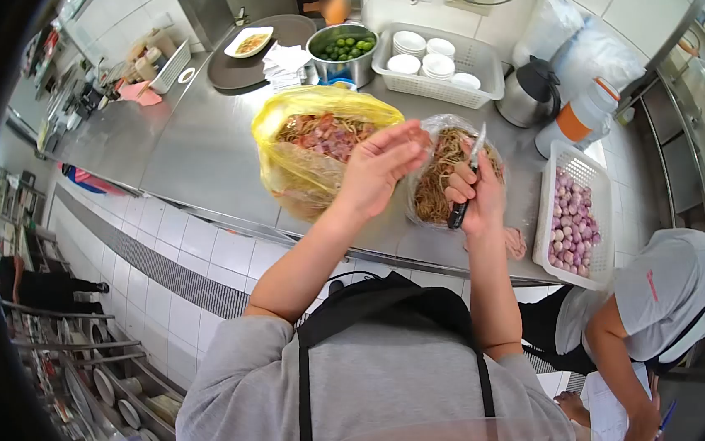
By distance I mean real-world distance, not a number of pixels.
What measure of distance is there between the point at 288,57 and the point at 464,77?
45.0cm

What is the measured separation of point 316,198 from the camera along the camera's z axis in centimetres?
37.5

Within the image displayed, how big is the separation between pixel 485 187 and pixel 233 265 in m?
1.468

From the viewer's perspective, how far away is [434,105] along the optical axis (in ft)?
1.927

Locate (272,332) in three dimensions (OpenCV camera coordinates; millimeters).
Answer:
(-90, 123, 253)

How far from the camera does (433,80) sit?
50.1cm

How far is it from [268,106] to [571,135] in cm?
63.4

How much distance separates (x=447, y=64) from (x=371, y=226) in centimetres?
42.5

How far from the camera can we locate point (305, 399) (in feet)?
0.525

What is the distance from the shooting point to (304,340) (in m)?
0.235

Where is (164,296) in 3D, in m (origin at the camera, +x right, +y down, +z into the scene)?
(-1.390, 0.556, 1.425)

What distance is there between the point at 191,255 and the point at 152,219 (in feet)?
1.883

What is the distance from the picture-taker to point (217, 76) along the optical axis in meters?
0.685

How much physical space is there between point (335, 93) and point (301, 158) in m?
0.115

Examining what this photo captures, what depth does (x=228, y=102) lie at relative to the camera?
651 millimetres

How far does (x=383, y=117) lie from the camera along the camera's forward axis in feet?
1.210

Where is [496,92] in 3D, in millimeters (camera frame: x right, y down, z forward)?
(324, -294, 462)

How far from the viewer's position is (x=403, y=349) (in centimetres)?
23.6
